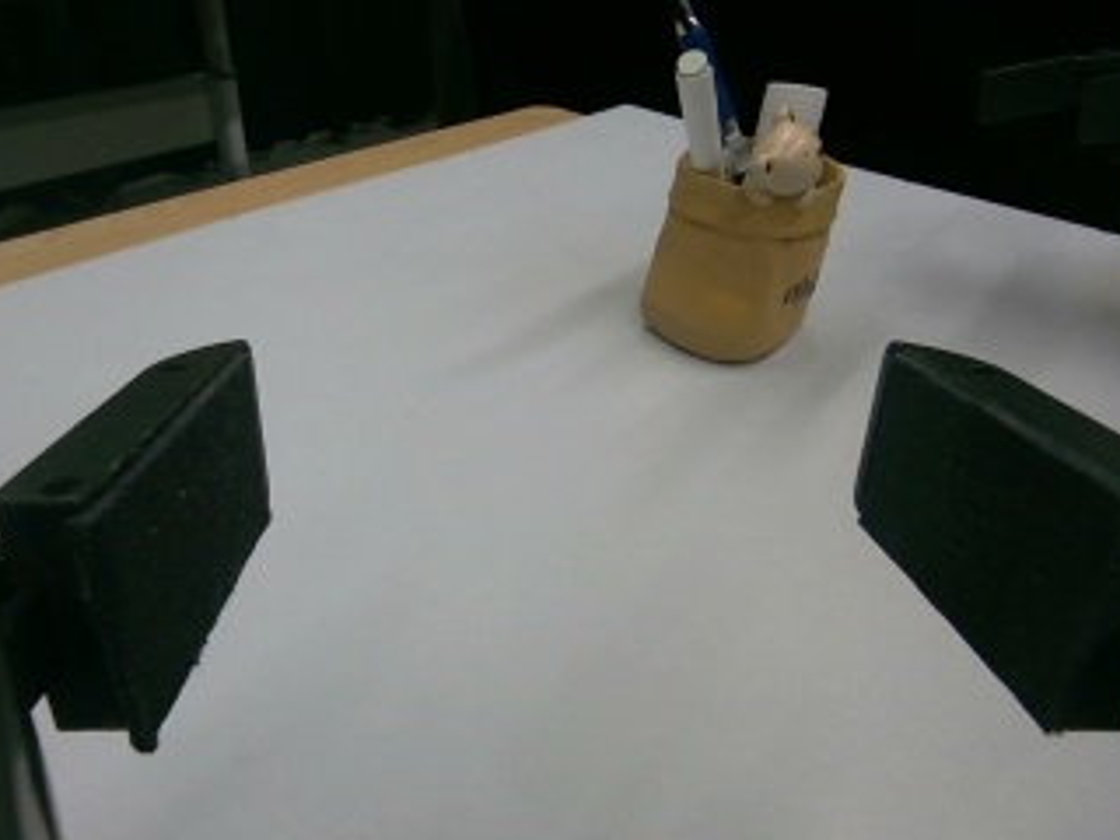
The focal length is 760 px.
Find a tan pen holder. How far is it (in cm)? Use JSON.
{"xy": [740, 246], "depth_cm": 31.3}
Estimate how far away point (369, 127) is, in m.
2.63
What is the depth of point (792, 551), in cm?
25.3
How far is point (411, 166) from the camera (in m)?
0.57
